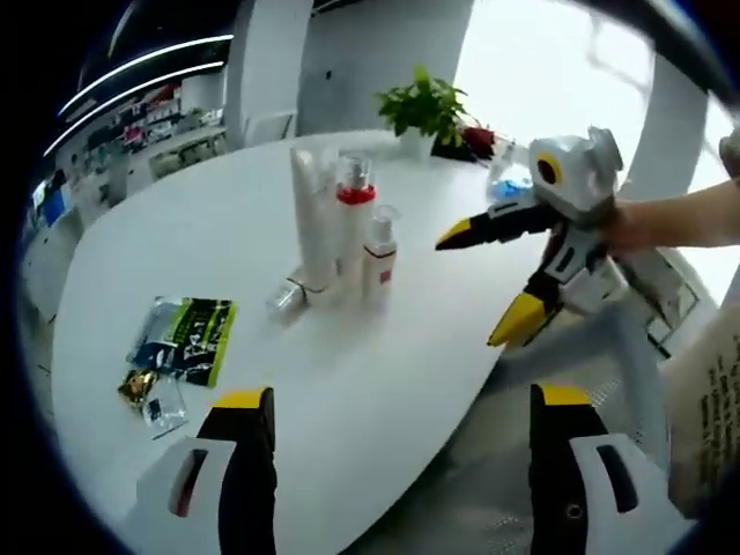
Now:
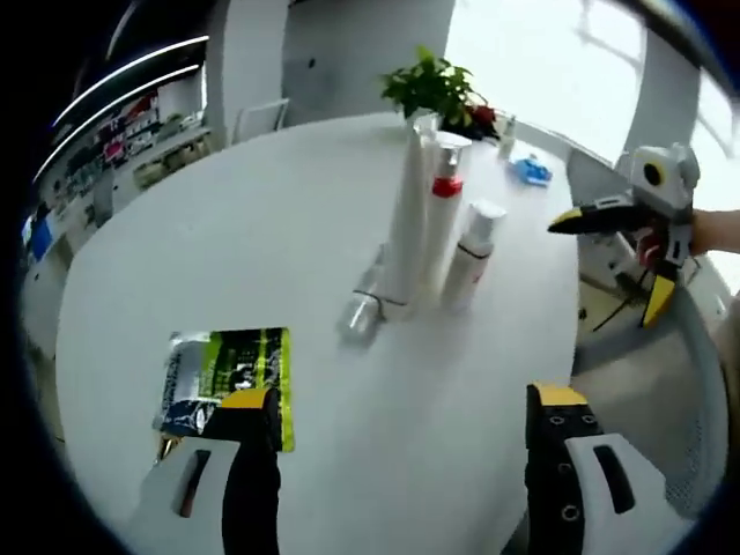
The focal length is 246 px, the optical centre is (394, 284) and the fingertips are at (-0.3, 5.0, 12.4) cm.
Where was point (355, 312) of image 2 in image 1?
[285, 295]
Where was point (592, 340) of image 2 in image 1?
[518, 351]
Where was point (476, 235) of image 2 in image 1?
[376, 236]
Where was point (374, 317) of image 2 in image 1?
[298, 301]
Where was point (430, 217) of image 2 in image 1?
[335, 221]
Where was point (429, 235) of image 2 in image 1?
[336, 235]
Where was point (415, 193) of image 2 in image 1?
[305, 199]
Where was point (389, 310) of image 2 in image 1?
[311, 297]
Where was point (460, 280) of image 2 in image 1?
[368, 276]
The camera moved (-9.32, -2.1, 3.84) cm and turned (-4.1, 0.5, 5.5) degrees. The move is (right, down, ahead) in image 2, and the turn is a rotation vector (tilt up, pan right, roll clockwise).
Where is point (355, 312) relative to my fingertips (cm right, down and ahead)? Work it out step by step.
Match in image 1: (285, 295)
Lens distortion: too large to triangulate
Depth ~ 22.4 cm
Right of the camera = (x - centre x) * depth / focal length = (355 - 394) * 22.4 / 246 = -3.6 cm
Down from the camera = (y - centre y) * depth / focal length = (312 - 284) * 22.4 / 246 = 2.5 cm
From the fingertips = (right, down, depth) - fingertips = (-3.6, 2.5, 22.4) - (-0.3, 5.0, 12.4) = (-3.3, -2.5, 10.0) cm
Would closing now pinch that exact spot? no
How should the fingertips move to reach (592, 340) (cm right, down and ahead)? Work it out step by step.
Match in image 1: (518, 351)
Lens distortion: too large to triangulate
Depth ~ 22.6 cm
Right of the camera ~ 24.6 cm
Down from the camera ~ 6.9 cm
From the fingertips = (right, down, depth) - fingertips = (24.6, 6.9, 22.6) - (-0.3, 5.0, 12.4) = (24.9, 1.9, 10.2) cm
Would closing now pinch that exact spot? no
